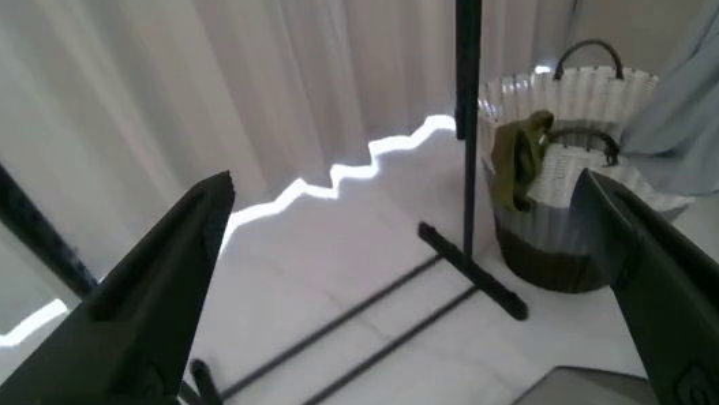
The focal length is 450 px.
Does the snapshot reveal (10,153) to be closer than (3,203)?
No

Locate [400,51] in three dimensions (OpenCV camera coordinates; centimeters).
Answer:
(14.1, -51.4, 149.1)

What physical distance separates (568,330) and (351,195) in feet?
2.565

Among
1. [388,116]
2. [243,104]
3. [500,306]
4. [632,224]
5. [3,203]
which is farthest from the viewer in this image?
[388,116]

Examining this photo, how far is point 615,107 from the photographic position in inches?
41.34

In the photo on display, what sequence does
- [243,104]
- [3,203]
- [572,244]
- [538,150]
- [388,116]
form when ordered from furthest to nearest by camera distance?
[388,116] > [243,104] > [572,244] > [538,150] > [3,203]

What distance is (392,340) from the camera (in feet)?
3.636

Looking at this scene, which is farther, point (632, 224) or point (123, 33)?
point (123, 33)

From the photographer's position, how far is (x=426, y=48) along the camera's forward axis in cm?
156.4

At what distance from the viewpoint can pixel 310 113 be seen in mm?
1387

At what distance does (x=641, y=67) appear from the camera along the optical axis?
4.909 feet

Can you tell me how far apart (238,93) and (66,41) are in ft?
1.369

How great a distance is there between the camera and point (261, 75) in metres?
1.269

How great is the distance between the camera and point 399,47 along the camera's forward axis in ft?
4.847

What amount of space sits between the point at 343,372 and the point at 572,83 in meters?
0.890

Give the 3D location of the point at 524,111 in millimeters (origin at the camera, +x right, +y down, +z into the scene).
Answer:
(425, -234, 1122)

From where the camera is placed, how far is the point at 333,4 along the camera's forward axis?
1248 mm

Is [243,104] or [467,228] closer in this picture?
[467,228]

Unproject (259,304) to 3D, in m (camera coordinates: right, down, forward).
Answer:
(-0.279, 0.289, 1.250)

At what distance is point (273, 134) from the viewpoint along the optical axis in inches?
55.08

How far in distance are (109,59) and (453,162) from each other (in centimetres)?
109.6

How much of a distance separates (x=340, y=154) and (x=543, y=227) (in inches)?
31.55

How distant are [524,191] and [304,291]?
0.675 metres
